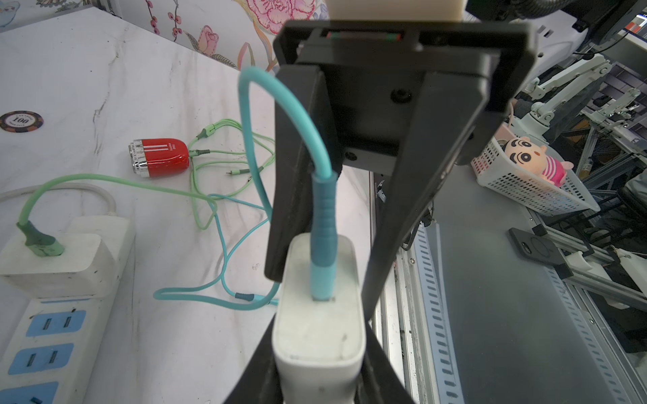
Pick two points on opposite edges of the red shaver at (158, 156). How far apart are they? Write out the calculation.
Actual span: about 5.3 cm
Edges: (158, 138), (160, 177)
Apparent span = sqrt((160 - 158)^2 + (177 - 138)^2) = 39 px
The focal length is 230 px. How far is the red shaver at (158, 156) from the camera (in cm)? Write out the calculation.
Distance from the camera = focal length * actual span / apparent span = 230 * 5.3 / 39 = 31.3 cm
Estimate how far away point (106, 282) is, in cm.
20.6
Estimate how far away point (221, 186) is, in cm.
36.3
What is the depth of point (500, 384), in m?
0.33
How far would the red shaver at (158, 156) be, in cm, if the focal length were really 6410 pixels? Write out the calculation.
Distance from the camera = focal length * actual span / apparent span = 6410 * 5.3 / 39 = 871.1 cm
